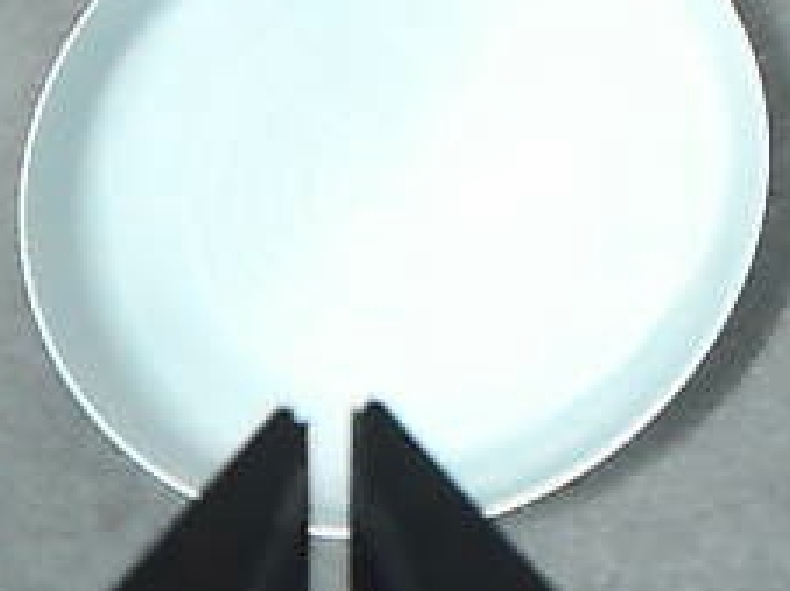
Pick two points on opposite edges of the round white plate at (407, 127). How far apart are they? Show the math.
Real size: about 18.4 cm
Edge pixels: (23, 231), (764, 128)
Apparent size = sqrt((764 - 23)^2 + (231 - 128)^2) = 748 px
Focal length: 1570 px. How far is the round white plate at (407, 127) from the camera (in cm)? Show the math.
Distance = focal length * real size / apparent size = 1570 * 18.4 / 748 = 38.6 cm
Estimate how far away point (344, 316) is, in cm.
38.2
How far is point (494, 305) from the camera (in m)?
0.374
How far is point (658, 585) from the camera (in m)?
0.341
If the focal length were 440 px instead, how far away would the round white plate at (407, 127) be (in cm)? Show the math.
Distance = focal length * real size / apparent size = 440 * 18.4 / 748 = 10.8 cm
